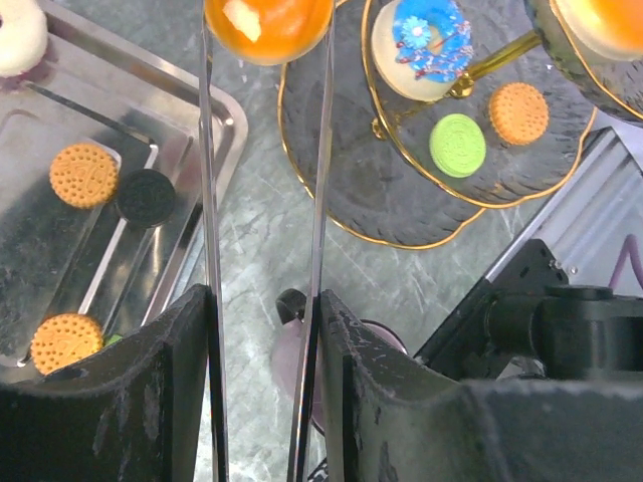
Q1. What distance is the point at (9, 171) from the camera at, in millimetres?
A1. Roughly 304 mm from the viewpoint.

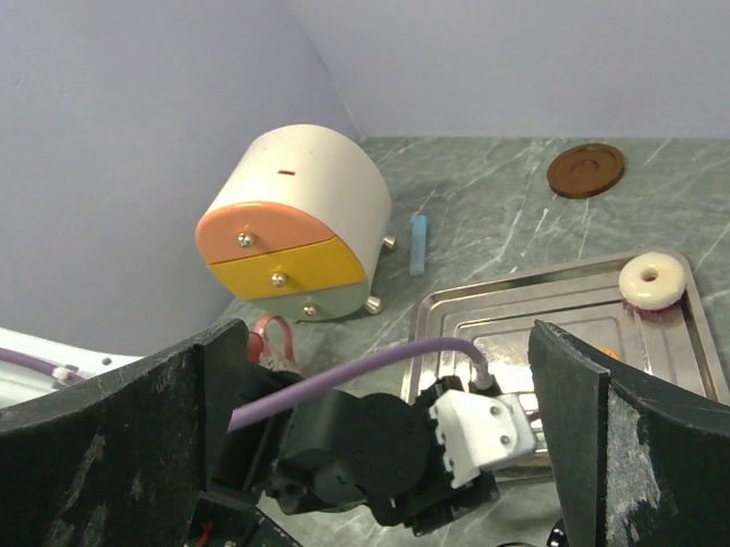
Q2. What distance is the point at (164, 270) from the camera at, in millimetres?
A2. Roughly 874 mm from the viewpoint.

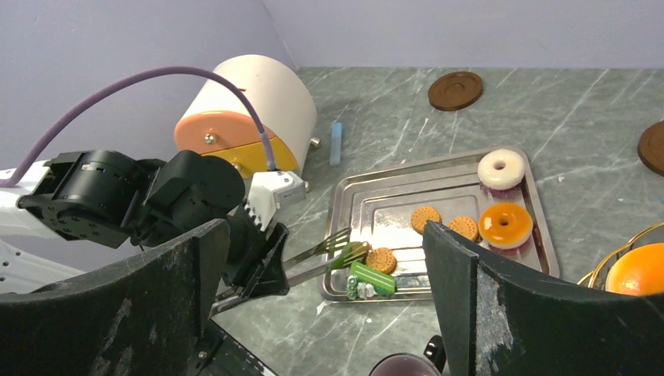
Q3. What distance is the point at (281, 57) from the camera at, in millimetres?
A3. Roughly 1037 mm from the viewpoint.

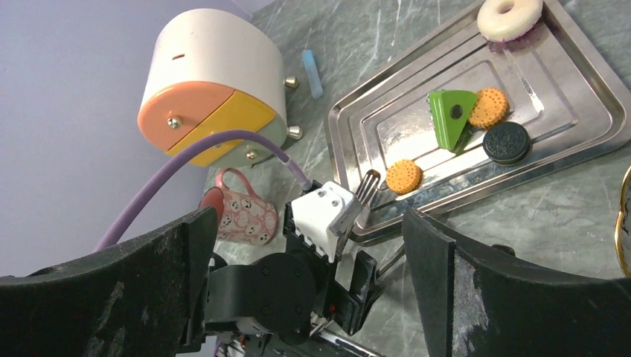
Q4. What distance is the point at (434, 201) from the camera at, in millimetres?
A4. Roughly 403 mm from the viewpoint.

